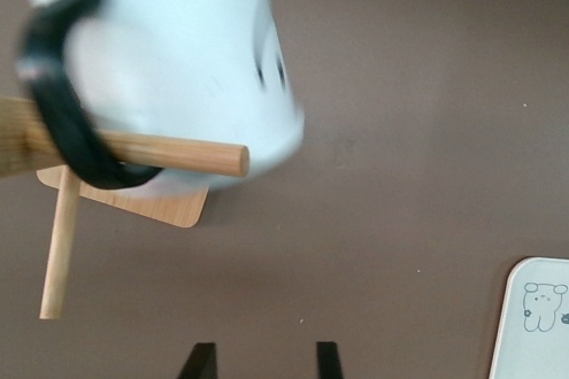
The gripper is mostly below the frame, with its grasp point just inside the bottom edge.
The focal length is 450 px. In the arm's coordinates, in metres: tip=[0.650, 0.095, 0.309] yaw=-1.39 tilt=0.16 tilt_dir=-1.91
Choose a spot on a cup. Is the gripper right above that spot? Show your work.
Cup: at (151, 36)
Spot straight below the gripper: (243, 209)
Gap right in the picture ≈ -0.036 m
Gap up in the picture ≈ 0.119 m
Picture right, in the arm's axes = (cos(yaw), sin(yaw)) = (cos(-1.39), sin(-1.39)) = (0.180, -0.984)
Picture up, in the arm's axes = (-sin(yaw), cos(yaw)) = (0.984, 0.180)
Move = gap right × picture right + gap up × picture up = -0.036 × (0.180, -0.984) + 0.119 × (0.984, 0.180) = (0.111, 0.057) m
New position = tip + move = (0.650, 0.095) + (0.111, 0.057) = (0.761, 0.152) m
Length of the move = √(0.111² + 0.057²) = 0.125 m
Lined up (within 0.02 m)? 0.125 ≥ 0.02, so no
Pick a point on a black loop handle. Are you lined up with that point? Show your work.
Black loop handle: at (41, 68)
Spot straight below the gripper: (243, 209)
Gap right in the picture ≈ -0.059 m
Gap up in the picture ≈ 0.104 m
Picture right, in the arm's axes = (cos(yaw), sin(yaw)) = (cos(-1.39), sin(-1.39)) = (0.180, -0.984)
Picture up, in the arm's axes = (-sin(yaw), cos(yaw)) = (0.984, 0.180)
Move = gap right × picture right + gap up × picture up = -0.059 × (0.180, -0.984) + 0.104 × (0.984, 0.180) = (0.092, 0.077) m
New position = tip + move = (0.650, 0.095) + (0.092, 0.077) = (0.742, 0.172) m
Length of the move = √(0.092² + 0.077²) = 0.120 m
Lined up (within 0.02 m)? 0.120 ≥ 0.02, so no
